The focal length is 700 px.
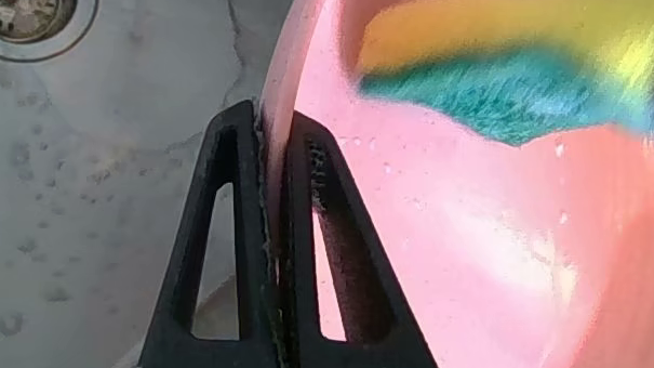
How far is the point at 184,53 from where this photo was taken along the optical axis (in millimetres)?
547

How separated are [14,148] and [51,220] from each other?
5.9 centimetres

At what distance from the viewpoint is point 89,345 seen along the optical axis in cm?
47.0

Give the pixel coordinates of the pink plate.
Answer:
(537, 214)

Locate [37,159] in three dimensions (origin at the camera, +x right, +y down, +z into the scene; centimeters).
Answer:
(-20.9, -1.8, 48.7)

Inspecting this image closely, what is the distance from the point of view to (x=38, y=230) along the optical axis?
47.6cm

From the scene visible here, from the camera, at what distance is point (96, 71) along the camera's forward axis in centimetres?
51.8

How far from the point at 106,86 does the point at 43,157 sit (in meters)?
0.073

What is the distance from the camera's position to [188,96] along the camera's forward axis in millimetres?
541

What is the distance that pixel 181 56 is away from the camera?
0.545 meters

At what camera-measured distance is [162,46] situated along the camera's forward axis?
0.542 metres

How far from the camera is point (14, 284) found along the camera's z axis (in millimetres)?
462

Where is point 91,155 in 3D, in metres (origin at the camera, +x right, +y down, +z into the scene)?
(-0.173, -0.022, 0.503)
